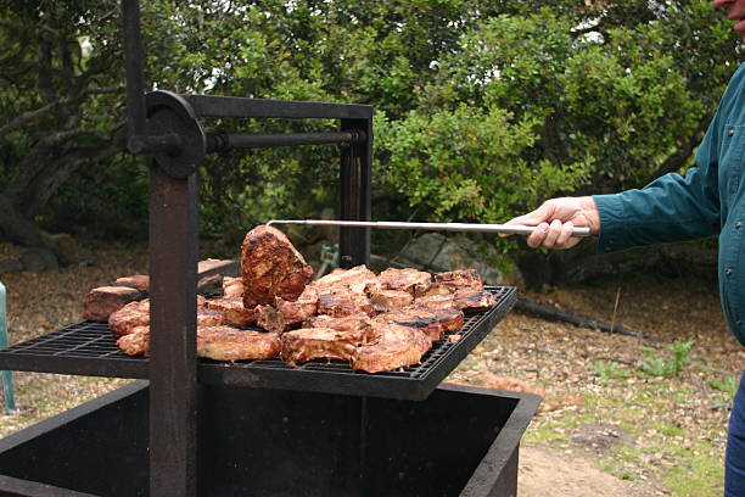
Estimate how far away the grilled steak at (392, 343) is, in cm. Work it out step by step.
Endpoints: (356, 348), (431, 348)
True size ≈ 17.1 cm
Apparent size = 431 − 356 = 75 px
Focal length ≈ 830 px
Distance = focal length × true size / apparent size = 830 × 17.1 / 75 = 189.2 cm
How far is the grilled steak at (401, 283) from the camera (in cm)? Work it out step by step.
Endpoints: (379, 273), (429, 285)
True size ≈ 16.8 cm
Apparent size = √((429 − 379)² + (285 − 273)²) = 51 px
Distance = focal length × true size / apparent size = 830 × 16.8 / 51 = 273.4 cm
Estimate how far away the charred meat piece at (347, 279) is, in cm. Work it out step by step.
Endpoints: (311, 285), (376, 277)
True size ≈ 20.6 cm
Apparent size = √((376 − 311)² + (285 − 277)²) = 65 px
Distance = focal length × true size / apparent size = 830 × 20.6 / 65 = 263.0 cm
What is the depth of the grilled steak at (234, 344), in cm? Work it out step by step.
Endpoints: (197, 342), (280, 347)
True size ≈ 19.4 cm
Apparent size = √((280 − 197)² + (347 − 342)²) = 83 px
Distance = focal length × true size / apparent size = 830 × 19.4 / 83 = 194.0 cm
